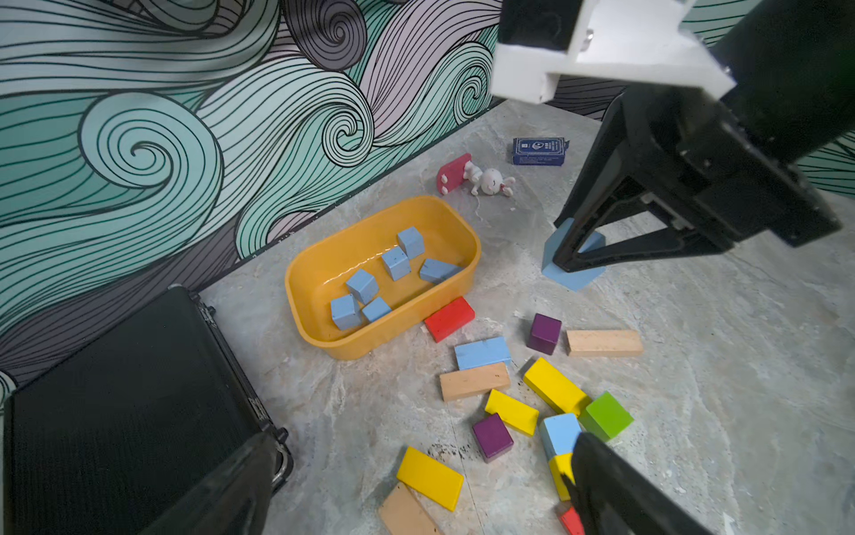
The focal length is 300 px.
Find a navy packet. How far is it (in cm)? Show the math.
Position in the image: (539, 151)
Edge pixels: (512, 151), (566, 151)
Span in the image = 566 - 512 = 54 px
Physical span ≈ 9.6 cm
Depth = focal length · physical span / span in the image = 300 · 9.6 / 54 = 53.3 cm
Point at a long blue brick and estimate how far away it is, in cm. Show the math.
Position in the image: (482, 352)
Edge pixels: (456, 358), (508, 349)
Span in the image = √((508 - 456)² + (358 - 349)²) = 53 px
Physical span ≈ 6.1 cm
Depth = focal length · physical span / span in the image = 300 · 6.1 / 53 = 34.5 cm
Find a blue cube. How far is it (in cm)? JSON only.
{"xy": [559, 433], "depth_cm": 27.7}
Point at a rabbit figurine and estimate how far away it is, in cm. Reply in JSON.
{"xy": [490, 181], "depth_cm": 50.8}
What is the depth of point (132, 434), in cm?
29.7
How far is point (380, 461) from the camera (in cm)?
31.3
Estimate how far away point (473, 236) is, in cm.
38.9
